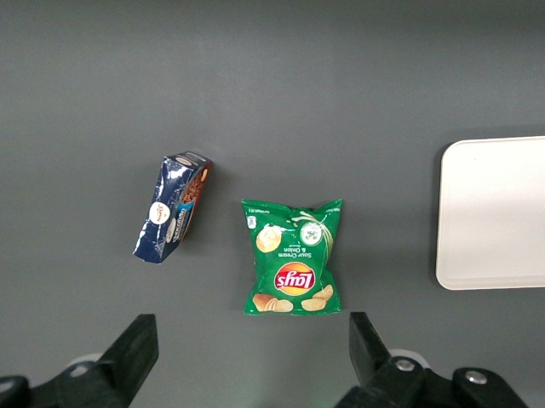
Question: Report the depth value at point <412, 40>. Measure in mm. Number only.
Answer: 505

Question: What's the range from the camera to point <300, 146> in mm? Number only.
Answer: 542

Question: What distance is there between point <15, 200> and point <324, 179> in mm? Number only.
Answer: 529

